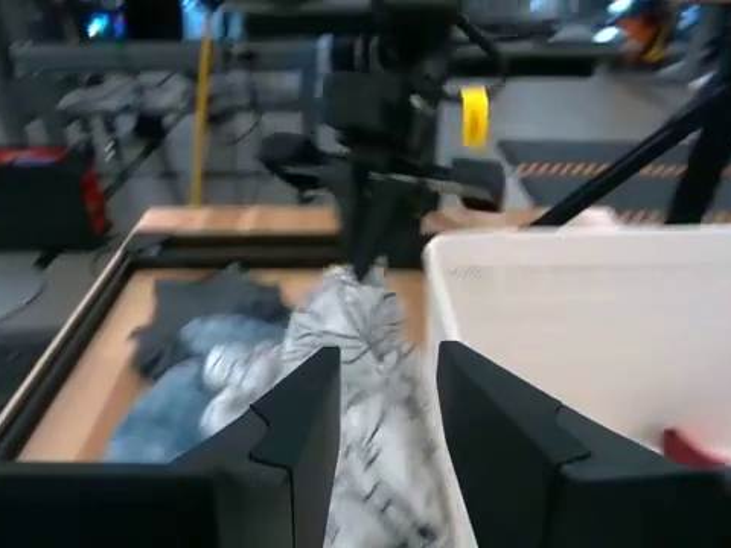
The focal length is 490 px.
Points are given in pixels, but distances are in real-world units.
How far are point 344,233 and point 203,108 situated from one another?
2.738 ft

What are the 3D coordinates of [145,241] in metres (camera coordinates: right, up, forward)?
(-0.316, 0.047, 0.697)

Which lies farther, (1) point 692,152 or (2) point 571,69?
(2) point 571,69

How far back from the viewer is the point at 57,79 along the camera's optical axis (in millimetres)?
2283

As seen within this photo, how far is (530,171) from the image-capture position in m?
2.937

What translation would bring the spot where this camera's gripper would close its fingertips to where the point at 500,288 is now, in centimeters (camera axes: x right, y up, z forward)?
(8.5, 1.0, 22.9)

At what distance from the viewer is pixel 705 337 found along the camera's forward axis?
1.229ft

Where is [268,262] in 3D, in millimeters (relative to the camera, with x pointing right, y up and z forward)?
(-132, 15, 667)

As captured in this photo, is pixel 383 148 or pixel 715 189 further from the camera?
pixel 715 189

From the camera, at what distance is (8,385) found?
2.235 feet

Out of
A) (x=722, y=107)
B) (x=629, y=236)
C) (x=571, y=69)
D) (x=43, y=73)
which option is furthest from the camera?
(x=43, y=73)

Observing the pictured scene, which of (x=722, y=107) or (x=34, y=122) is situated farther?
(x=34, y=122)

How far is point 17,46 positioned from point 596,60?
239.7cm

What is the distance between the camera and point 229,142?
257.6cm

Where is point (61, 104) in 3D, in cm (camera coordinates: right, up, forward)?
(-152.2, 85.0, 241.2)

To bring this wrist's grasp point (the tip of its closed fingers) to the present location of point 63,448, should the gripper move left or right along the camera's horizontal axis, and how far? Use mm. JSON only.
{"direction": "left", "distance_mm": 278}

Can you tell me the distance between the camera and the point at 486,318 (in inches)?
13.82

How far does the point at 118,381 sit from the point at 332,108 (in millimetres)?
366

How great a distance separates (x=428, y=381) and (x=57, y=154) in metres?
2.157

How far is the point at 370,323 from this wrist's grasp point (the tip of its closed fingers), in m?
0.254

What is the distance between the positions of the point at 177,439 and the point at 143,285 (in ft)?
1.016

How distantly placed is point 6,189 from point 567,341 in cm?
228.0

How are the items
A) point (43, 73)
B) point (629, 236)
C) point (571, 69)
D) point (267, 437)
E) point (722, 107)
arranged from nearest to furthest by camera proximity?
point (267, 437) → point (629, 236) → point (722, 107) → point (571, 69) → point (43, 73)

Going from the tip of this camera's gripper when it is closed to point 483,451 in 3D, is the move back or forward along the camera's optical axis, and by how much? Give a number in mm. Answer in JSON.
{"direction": "back", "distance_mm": 30}

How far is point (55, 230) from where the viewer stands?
6.690ft

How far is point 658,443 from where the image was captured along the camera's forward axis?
0.435 m

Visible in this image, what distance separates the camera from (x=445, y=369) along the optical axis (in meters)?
0.097
